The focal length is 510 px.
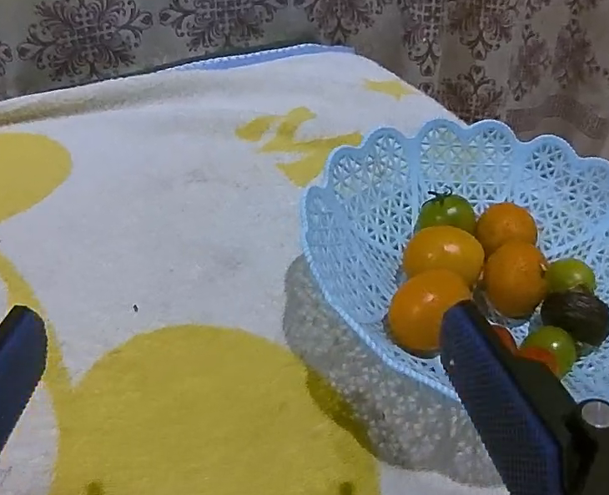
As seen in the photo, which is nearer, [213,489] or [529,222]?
[213,489]

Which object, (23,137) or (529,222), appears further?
(23,137)

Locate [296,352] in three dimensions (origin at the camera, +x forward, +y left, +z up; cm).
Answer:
(25.3, 0.3, -5.3)

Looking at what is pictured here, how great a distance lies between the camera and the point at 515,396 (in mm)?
86

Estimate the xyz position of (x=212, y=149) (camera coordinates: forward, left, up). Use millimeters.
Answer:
(368, 68, 72)

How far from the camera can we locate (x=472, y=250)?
0.841 ft

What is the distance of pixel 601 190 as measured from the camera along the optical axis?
0.285m

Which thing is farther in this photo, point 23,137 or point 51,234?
point 23,137

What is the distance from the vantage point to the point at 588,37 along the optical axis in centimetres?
82.2

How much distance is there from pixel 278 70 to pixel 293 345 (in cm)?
29.3

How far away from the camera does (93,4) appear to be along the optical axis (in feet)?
1.450

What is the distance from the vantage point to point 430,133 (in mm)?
313

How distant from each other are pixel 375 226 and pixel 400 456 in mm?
132

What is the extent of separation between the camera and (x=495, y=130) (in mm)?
315

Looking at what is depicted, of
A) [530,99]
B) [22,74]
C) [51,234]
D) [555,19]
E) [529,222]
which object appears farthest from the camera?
[530,99]

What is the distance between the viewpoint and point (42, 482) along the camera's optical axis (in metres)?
0.192

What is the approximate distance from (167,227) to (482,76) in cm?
50.8

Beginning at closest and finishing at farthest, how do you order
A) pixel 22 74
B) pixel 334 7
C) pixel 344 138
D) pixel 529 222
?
pixel 529 222
pixel 344 138
pixel 22 74
pixel 334 7

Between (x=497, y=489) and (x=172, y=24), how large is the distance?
52.4 centimetres

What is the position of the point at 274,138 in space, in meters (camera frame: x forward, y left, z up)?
(0.372, 0.022, 0.080)

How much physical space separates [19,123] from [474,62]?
554mm

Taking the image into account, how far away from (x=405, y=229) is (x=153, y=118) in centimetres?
23.3

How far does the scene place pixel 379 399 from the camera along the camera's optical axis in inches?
9.11
